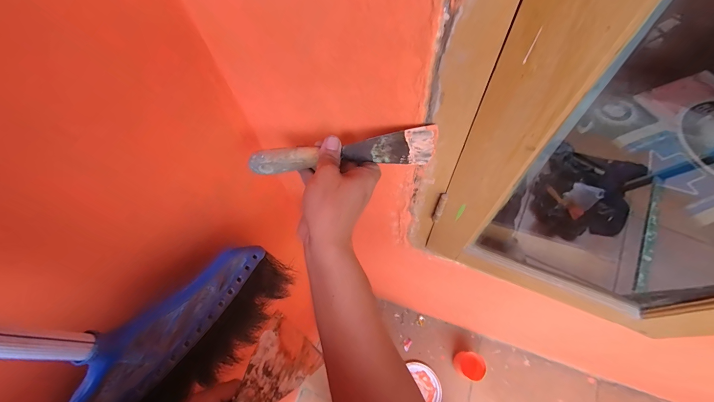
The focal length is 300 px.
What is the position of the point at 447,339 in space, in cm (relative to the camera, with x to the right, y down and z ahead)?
(34.7, 53.3, 116.9)

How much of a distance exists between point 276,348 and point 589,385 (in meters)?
1.228

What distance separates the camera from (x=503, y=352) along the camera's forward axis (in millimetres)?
1137

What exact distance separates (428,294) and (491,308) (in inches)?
9.60

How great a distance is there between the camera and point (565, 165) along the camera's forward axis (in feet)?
4.563

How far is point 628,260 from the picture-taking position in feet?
4.260

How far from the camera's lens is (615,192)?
4.570 feet

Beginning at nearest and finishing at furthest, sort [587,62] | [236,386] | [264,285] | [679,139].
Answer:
[587,62] → [236,386] → [264,285] → [679,139]

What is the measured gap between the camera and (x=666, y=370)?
102.5 cm

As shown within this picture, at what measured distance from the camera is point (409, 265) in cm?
128.1

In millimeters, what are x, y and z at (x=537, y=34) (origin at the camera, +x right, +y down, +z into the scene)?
(118, -108, 199)

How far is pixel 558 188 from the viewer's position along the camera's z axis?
1.419 m

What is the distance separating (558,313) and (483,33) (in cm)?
120.4

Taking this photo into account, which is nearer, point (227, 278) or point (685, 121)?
point (227, 278)

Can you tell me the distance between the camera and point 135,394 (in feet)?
1.005

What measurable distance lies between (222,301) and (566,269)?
120.4cm

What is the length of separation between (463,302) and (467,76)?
1.158 meters

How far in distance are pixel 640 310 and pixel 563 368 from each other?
2.727 feet

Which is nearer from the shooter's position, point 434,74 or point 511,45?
point 511,45

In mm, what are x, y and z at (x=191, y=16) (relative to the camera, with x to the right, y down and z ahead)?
(-161, -179, 297)

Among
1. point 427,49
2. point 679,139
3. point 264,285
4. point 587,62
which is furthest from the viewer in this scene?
point 679,139

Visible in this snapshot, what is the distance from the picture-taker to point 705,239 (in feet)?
4.587

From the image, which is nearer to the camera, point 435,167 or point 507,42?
point 507,42
